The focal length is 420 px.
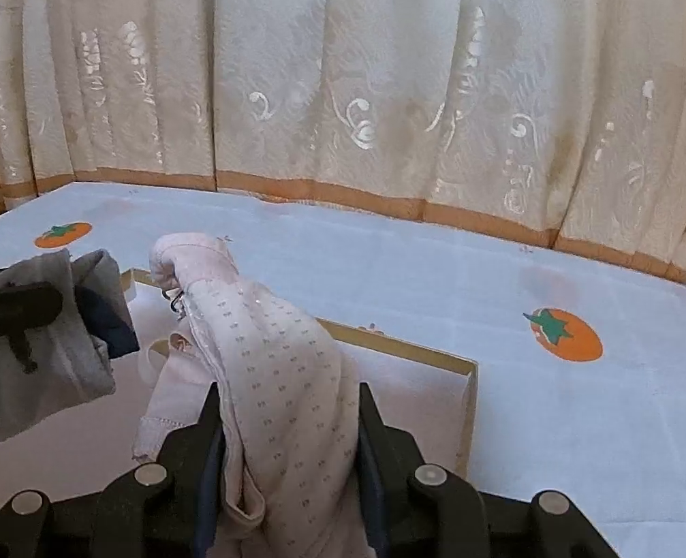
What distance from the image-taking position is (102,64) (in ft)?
1.74

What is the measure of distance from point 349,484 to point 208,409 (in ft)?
0.13

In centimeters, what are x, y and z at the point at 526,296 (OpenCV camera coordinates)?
(19.5, 1.7, 41.3)

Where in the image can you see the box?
(466, 411)

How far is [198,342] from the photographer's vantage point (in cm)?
10.9

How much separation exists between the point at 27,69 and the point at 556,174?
902mm

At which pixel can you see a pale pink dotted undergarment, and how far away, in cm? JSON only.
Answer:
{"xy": [282, 404], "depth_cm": 9.6}

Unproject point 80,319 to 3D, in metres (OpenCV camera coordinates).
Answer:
(-0.109, 0.017, 0.150)

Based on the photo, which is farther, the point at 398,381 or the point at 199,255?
the point at 398,381

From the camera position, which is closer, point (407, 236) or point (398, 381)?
point (398, 381)

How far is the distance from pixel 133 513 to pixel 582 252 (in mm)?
590

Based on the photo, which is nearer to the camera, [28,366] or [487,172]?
[28,366]

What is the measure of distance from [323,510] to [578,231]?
539 millimetres

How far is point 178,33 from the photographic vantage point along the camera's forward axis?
489 millimetres

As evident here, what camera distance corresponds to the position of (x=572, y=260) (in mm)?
501

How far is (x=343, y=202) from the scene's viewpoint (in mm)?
584

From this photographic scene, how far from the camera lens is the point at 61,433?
8.35 inches

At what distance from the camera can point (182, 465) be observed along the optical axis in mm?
75

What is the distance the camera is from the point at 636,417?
260 millimetres
